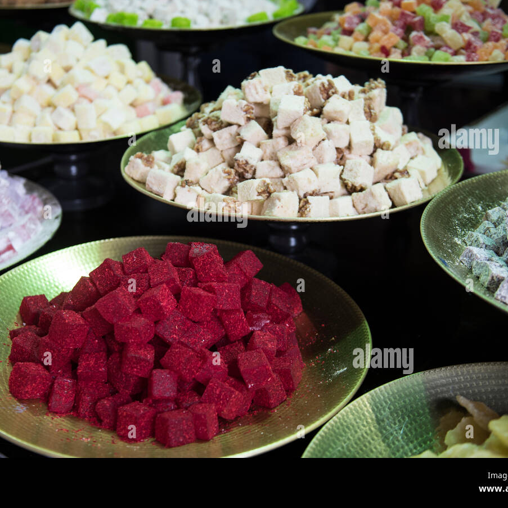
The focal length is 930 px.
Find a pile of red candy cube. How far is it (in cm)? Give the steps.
Pixel: (160, 344)
Opposite edges: (11, 359), (294, 332)
Size in pixels = √((294 - 11)² + (359 - 332)²) = 284 px
Actual size ≈ 21.4 cm
Depth = focal length × actual size / size in pixels = 930 × 21.4 / 284 = 70.1 cm
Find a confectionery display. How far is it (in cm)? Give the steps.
Pixel: (292, 150)
Opposite edges: (130, 159), (431, 146)
Size in pixels = √((431 - 130)² + (159 - 146)²) = 301 px
Actual size ≈ 27.0 cm
Depth = focal length × actual size / size in pixels = 930 × 27.0 / 301 = 83.4 cm
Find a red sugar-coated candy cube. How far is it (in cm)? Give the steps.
Pixel: (223, 399)
Opposite edges: (207, 386), (239, 410)
Size in pixels = √((239 - 207)² + (410 - 386)²) = 40 px
Actual size ≈ 2.9 cm
Depth = focal length × actual size / size in pixels = 930 × 2.9 / 40 = 67.4 cm
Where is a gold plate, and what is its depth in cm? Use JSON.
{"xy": [77, 435], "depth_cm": 66.6}
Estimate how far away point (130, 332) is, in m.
0.68
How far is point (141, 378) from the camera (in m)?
0.69
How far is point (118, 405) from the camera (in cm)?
68.2
